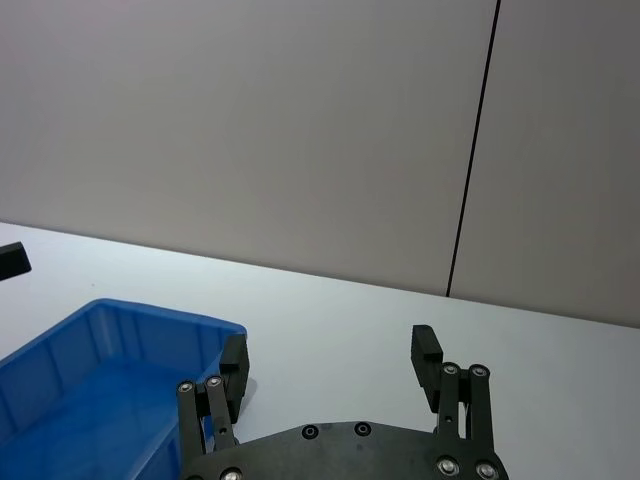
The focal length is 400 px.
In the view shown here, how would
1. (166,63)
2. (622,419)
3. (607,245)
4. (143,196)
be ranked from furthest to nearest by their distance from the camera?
(143,196) > (166,63) > (607,245) > (622,419)

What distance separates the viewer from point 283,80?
52.3cm

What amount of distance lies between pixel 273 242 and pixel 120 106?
312 mm

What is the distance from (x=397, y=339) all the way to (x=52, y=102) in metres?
0.643

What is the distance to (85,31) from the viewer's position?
0.562 metres

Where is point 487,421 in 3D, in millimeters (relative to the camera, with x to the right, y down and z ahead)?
(53, 57, 123)

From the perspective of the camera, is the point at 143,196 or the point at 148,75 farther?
the point at 143,196

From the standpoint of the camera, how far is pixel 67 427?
343mm

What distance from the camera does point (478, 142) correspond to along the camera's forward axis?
47.8 centimetres

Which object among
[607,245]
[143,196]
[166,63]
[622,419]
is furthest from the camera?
[143,196]

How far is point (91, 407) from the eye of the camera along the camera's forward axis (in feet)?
1.196

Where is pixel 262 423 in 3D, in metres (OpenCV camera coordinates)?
(-0.051, 0.168, 0.360)

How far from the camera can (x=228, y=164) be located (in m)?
0.585

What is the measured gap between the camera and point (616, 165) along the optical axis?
44.0 cm

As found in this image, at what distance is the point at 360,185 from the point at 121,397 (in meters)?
0.375

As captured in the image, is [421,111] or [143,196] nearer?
[421,111]

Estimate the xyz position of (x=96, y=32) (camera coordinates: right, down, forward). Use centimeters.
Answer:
(-31.8, -29.8, 55.8)

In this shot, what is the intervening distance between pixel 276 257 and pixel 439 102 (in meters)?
0.327

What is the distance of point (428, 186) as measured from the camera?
20.37 inches

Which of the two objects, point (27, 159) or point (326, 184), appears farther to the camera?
point (27, 159)

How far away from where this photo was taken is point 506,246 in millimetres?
516

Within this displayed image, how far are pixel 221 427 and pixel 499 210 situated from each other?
1.545 ft

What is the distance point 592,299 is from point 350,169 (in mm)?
359
